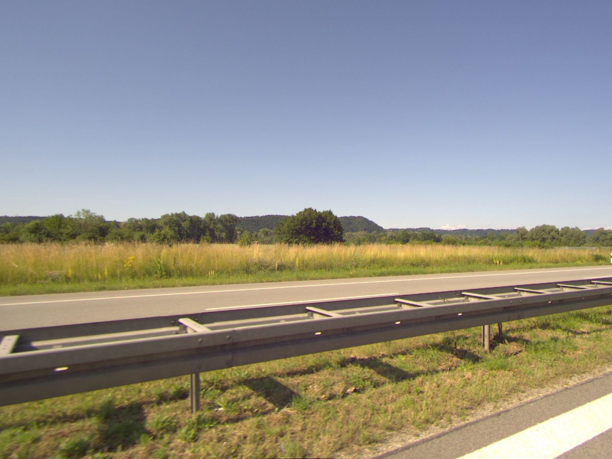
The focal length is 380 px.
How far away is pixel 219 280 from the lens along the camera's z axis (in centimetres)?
1536

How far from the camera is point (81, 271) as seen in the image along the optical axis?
648 inches

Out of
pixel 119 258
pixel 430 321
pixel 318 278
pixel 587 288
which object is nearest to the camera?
pixel 430 321

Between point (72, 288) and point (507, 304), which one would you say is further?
point (72, 288)

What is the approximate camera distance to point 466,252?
2973 cm

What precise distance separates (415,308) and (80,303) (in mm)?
8134

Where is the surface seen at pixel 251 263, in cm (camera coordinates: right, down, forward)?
(-295, 179, 2032)

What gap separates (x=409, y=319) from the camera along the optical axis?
4.05 metres

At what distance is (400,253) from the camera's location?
26796 mm

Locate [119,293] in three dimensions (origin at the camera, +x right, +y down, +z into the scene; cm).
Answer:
(-538, 177, 1080)

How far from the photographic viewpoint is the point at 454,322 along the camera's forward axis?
14.5 feet

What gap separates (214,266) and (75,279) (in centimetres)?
697

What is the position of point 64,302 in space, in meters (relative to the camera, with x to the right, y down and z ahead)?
(-5.88, 1.71, 9.14)

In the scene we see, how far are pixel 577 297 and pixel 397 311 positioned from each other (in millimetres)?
3848

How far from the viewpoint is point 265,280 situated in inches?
593

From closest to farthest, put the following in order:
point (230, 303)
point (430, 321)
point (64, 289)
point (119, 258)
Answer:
point (430, 321), point (230, 303), point (64, 289), point (119, 258)

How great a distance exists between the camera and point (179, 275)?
1792cm

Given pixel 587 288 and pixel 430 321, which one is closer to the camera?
pixel 430 321

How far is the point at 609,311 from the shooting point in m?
7.19

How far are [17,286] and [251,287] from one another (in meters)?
7.48

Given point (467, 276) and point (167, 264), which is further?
point (167, 264)

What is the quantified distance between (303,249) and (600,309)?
17466mm

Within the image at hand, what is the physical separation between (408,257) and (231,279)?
15.2 meters
